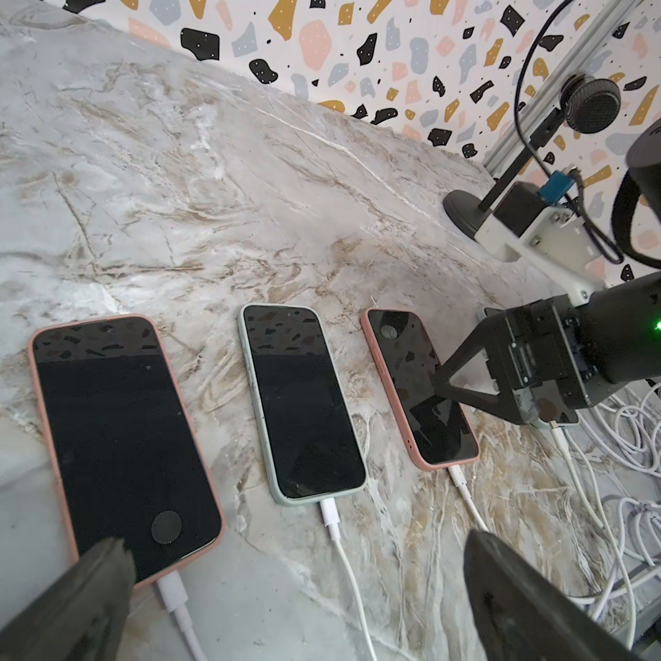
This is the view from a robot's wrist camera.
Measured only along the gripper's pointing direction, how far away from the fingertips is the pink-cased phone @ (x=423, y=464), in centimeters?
15.2 cm

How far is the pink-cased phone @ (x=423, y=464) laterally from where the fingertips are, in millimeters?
right by 96 mm

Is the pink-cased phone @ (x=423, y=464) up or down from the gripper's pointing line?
down

